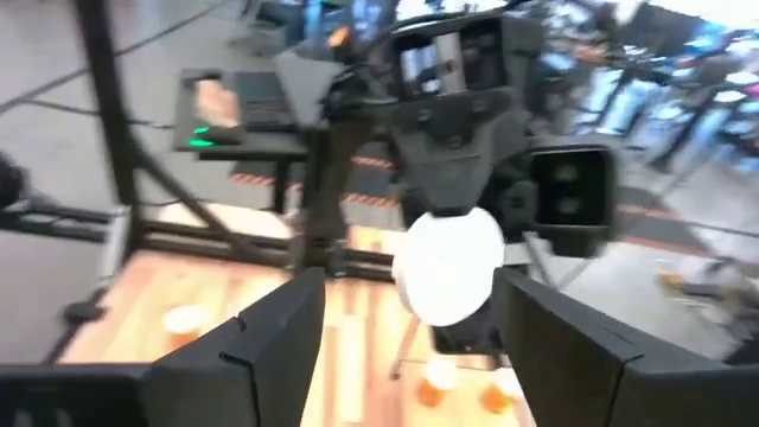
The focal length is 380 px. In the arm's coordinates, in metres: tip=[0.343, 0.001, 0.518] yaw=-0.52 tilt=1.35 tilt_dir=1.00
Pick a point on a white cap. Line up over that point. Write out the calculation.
White cap: pixel (448, 256)
Spot straight below the gripper: below the image
Error right in the image ~ 0.016 m
Error up in the image ~ 0.021 m
Image right, in the arm's axes = (cos(yaw), sin(yaw)) = (cos(-0.52), sin(-0.52)) = (0.868, -0.497)
Image up, in the arm's axes = (-sin(yaw), cos(yaw)) = (0.497, 0.868)
Move = error right * image right + error up * image up = 0.016 * (0.868, -0.497) + 0.021 * (0.497, 0.868) = (0.024, 0.010) m
New position = tip + move = (0.343, 0.001) + (0.024, 0.010) = (0.367, 0.011) m
Length of the move = sqrt(0.024**2 + 0.010**2) = 0.026 m
Lined up before moving (within 0.02 m)? 0.026 >= 0.02, so no
